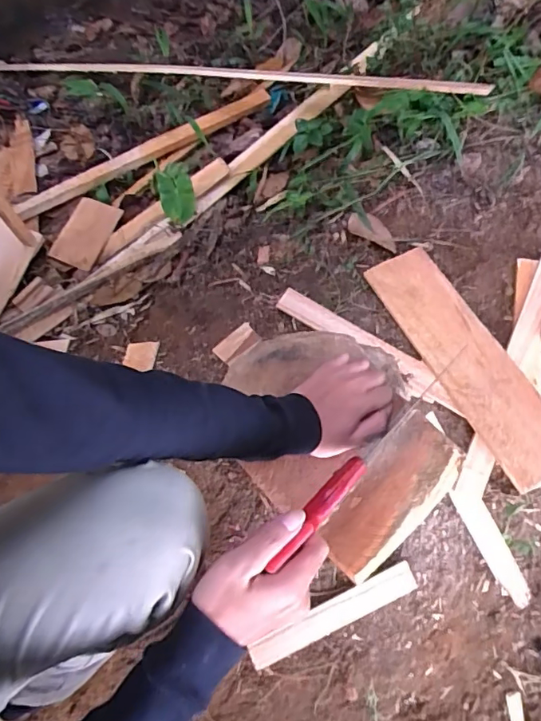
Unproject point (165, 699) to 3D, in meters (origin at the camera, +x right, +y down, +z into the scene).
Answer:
(-0.074, 0.238, 0.362)

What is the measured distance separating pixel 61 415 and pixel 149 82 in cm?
116.9

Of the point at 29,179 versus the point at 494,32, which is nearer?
the point at 494,32

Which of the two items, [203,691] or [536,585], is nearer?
[203,691]

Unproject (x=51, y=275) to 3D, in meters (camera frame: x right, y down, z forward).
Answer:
(-0.451, -0.175, 1.064)

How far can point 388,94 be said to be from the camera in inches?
36.67

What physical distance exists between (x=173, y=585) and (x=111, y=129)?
115.4 cm

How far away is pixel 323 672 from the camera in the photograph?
27.82 inches

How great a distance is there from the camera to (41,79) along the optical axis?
1.32 m

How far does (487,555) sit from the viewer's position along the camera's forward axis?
743 millimetres

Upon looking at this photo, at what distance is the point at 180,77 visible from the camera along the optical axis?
4.021 feet

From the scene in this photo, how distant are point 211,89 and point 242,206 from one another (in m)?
0.39

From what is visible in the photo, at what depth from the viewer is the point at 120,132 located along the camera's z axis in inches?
48.33

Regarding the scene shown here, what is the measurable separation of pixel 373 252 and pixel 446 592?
53.0 centimetres

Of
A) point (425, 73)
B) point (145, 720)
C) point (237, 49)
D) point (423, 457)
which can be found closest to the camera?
point (145, 720)

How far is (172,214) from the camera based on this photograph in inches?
41.43

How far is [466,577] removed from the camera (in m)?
0.75

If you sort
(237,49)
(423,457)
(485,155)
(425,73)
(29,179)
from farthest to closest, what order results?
(237,49), (29,179), (425,73), (485,155), (423,457)

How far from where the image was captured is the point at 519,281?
79.1cm

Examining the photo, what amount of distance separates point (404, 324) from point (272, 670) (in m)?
0.53

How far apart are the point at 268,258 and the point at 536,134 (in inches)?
18.95

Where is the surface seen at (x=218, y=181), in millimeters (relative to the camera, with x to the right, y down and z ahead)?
(-107, -365, 1054)

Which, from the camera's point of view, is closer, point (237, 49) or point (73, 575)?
point (73, 575)
